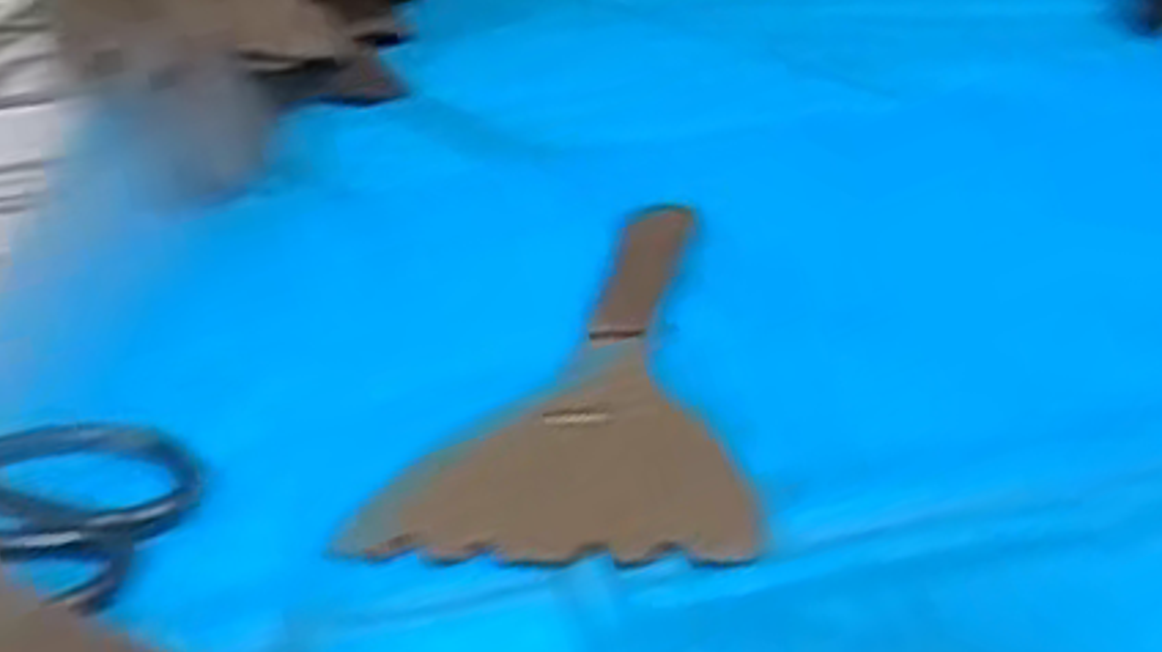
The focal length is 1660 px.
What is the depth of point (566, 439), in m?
0.53
